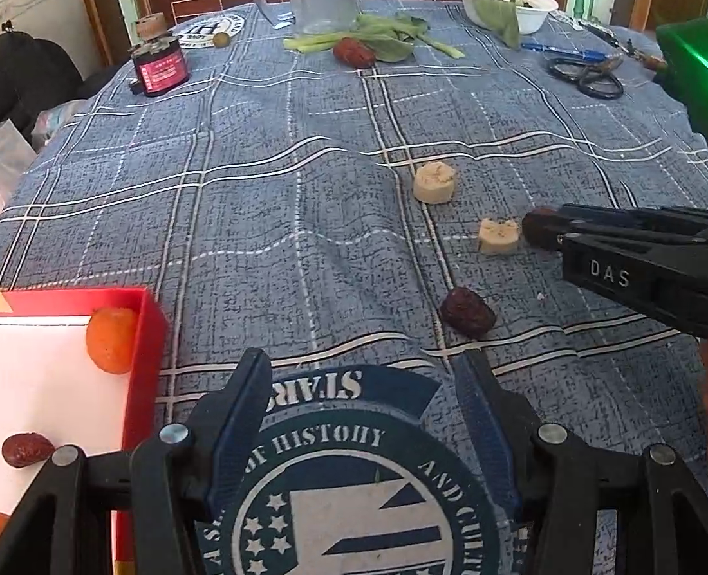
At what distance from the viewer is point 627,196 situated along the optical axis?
22.9 cm

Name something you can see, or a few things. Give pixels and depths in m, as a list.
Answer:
- small dark bottle (159, 66): 0.335 m
- red box (149, 327): 0.167 m
- white bowl (521, 11): 0.374 m
- round printed emblem (349, 513): 0.136 m

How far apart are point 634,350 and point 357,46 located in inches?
13.99

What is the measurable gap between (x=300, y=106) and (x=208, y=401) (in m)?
0.286

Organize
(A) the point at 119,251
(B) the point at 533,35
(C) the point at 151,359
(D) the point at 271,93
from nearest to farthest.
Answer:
(C) the point at 151,359, (A) the point at 119,251, (D) the point at 271,93, (B) the point at 533,35

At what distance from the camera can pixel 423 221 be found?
22.6cm

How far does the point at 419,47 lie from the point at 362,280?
334mm

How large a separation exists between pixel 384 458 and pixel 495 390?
0.238 feet

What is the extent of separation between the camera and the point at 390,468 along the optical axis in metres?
0.145

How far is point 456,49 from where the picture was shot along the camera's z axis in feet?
1.260

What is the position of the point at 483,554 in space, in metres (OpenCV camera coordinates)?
(0.047, 0.102, 0.119)

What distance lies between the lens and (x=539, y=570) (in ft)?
0.144

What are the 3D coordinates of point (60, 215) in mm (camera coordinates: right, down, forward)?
(-234, -51, 250)

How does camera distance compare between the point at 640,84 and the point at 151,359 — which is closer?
the point at 151,359

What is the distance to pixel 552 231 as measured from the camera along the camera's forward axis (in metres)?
0.185

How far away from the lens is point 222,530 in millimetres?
131

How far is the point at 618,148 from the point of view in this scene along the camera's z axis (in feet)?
0.876

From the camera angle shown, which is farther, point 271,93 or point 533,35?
point 533,35
